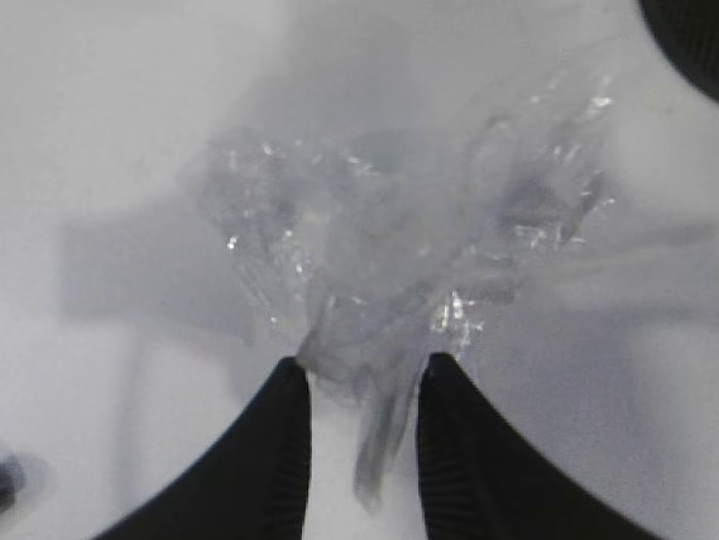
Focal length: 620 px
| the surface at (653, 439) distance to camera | 5.7 in |
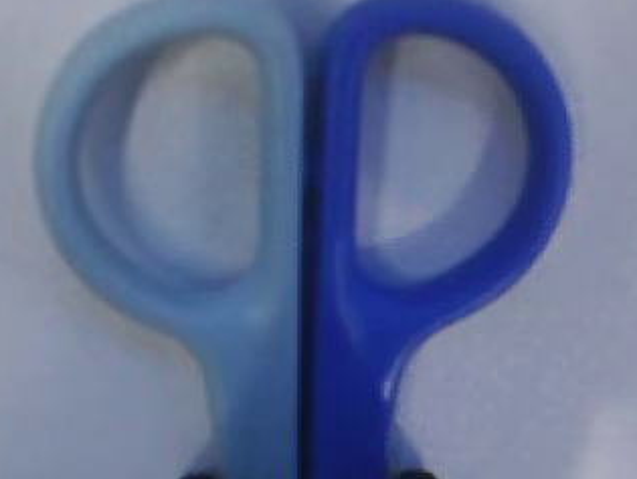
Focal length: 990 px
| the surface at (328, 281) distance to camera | 4.0 in |
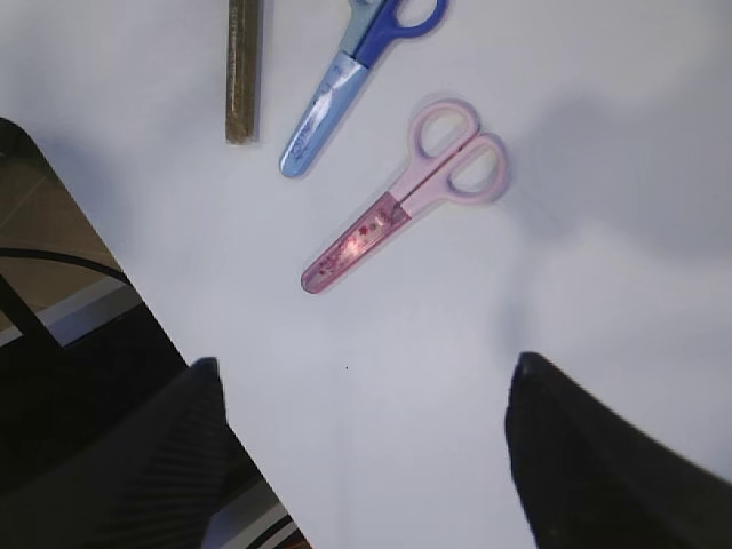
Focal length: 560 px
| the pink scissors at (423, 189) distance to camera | 10.8 in |
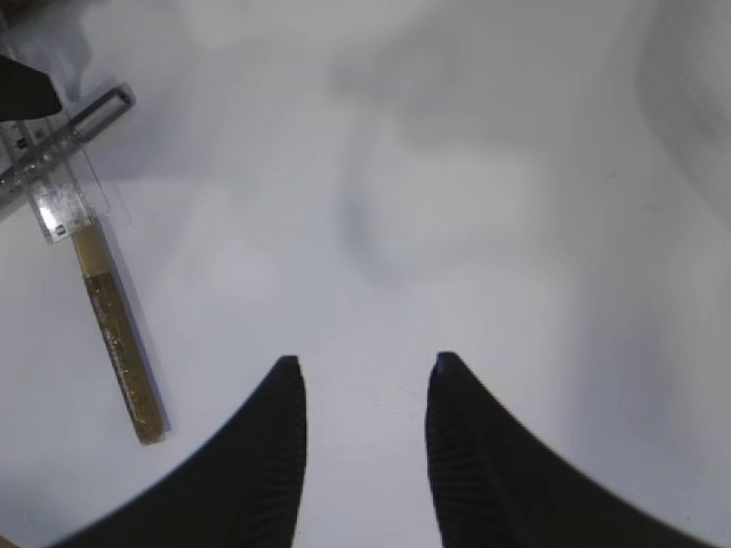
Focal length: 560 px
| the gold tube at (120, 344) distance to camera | 12.1 in |
